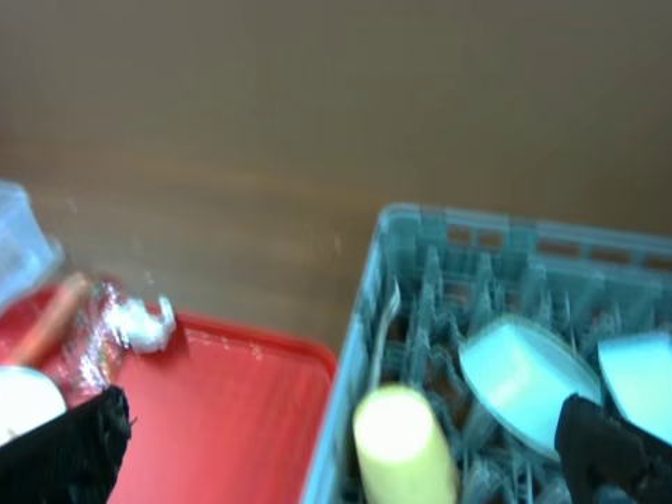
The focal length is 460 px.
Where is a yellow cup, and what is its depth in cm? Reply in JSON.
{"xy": [409, 471], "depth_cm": 30.1}
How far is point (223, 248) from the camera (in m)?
0.62
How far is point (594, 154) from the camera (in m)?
0.57
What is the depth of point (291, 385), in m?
0.46
